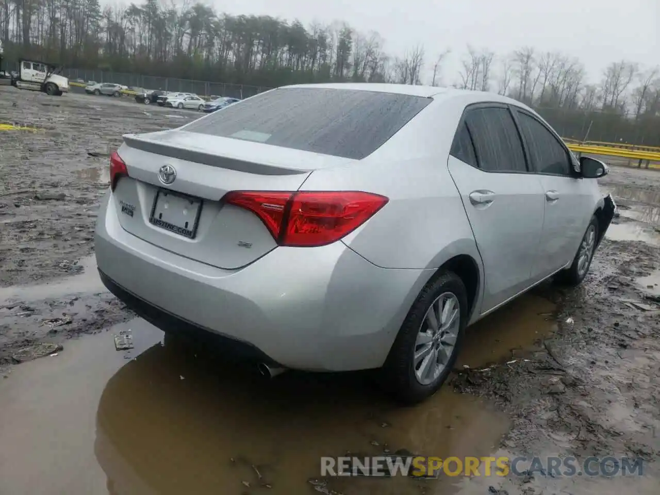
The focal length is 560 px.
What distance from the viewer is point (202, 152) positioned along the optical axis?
8.21ft

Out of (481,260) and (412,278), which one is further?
(481,260)

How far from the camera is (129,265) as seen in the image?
2.68m

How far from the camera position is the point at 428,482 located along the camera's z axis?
7.95 ft

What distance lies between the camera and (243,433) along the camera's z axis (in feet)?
8.60

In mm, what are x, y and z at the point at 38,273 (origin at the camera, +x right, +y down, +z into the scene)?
(-2269, 203, 4348)

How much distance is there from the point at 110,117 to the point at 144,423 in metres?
24.9

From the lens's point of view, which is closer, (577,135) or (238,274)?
(238,274)

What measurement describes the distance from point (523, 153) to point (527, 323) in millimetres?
1376

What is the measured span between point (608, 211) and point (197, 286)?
456cm

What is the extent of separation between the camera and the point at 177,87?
224ft

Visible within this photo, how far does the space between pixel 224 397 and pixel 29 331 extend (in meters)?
1.40

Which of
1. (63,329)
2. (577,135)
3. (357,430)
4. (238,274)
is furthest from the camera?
(577,135)

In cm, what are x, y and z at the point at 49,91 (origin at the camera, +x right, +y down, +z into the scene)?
(-1950, -1087, 3881)

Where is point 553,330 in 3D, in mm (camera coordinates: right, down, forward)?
(1692, 630, 4230)

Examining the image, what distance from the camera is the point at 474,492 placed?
7.87ft

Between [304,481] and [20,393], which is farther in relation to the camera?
[20,393]

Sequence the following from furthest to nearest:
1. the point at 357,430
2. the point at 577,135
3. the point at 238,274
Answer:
1. the point at 577,135
2. the point at 357,430
3. the point at 238,274

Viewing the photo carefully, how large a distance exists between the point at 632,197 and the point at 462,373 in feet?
38.3

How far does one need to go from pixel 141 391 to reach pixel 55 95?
139ft

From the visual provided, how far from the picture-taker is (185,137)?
116 inches

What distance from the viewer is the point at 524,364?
3615 mm

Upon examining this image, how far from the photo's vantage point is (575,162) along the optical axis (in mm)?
4562
